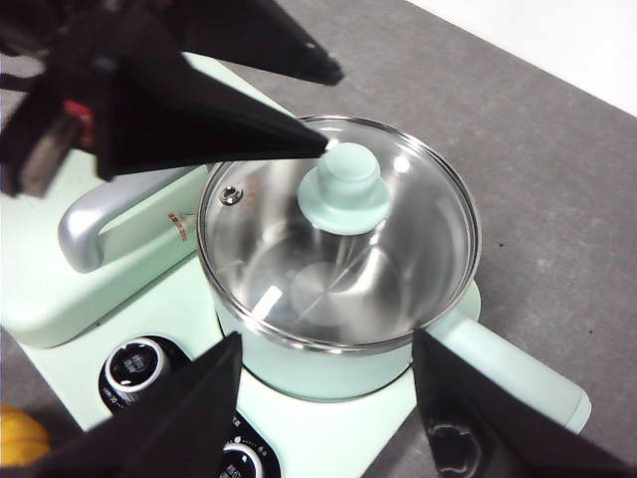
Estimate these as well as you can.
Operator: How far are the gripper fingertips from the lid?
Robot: 11.9 centimeters
